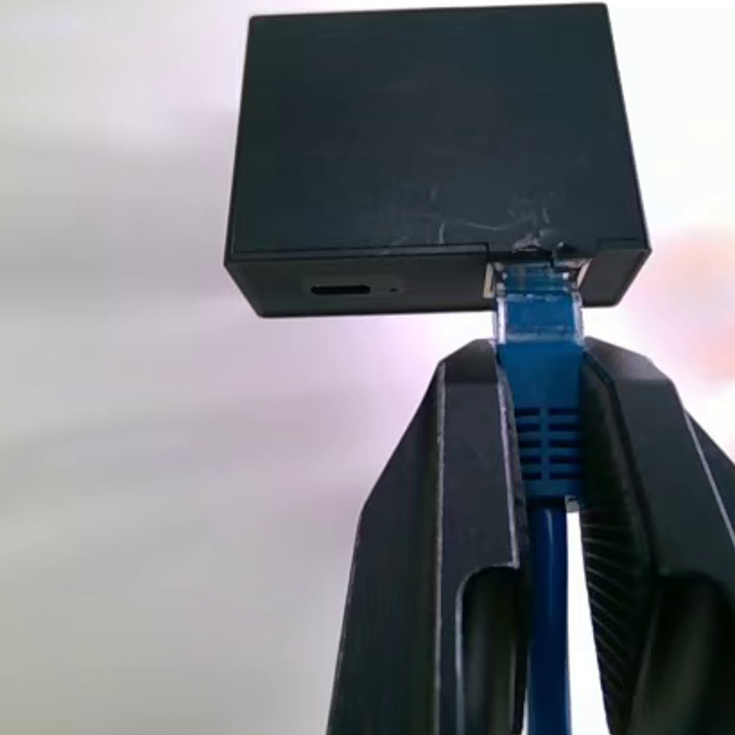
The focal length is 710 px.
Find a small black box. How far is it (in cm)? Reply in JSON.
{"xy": [438, 158], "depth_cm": 9.9}
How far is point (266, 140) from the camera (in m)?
0.101
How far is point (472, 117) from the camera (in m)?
0.102
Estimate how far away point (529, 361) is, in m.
0.088
